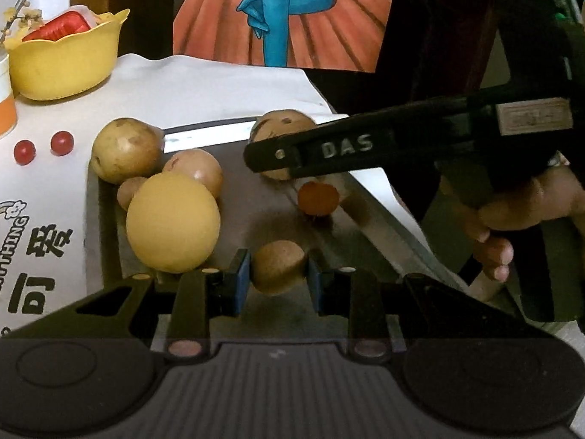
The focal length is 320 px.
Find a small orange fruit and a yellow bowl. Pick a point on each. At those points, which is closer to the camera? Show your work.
Small orange fruit: pixel (318, 197), depth ~ 21.9 cm
Yellow bowl: pixel (66, 63), depth ~ 31.2 cm
Comparison: 21.9 < 31.2
Closer to the camera: small orange fruit
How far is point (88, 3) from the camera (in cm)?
42.5
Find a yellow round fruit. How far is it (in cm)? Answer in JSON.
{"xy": [173, 221], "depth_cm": 16.0}
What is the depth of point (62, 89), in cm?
33.7
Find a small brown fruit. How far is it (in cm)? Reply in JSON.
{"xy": [275, 274], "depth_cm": 14.1}
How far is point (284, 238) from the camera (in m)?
0.215
